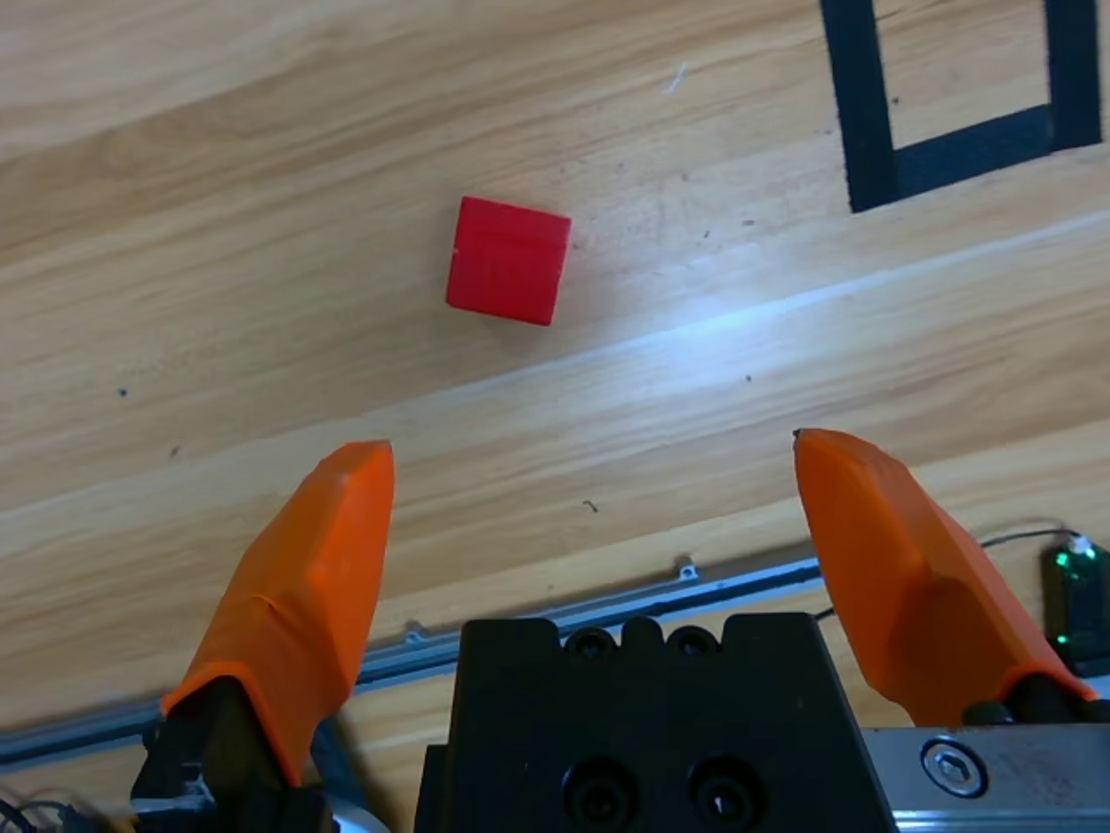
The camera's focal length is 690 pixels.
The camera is two hundred ninety-four millimetres above the tabletop.
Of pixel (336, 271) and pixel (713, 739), pixel (713, 739) is higher.
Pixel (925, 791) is two hundred forty-one millimetres above the tabletop.
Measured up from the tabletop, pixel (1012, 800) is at two hundred forty-two millimetres.
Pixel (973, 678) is two hundred nineteen millimetres above the tabletop.
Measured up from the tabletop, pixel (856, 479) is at one hundred eighty-seven millimetres.
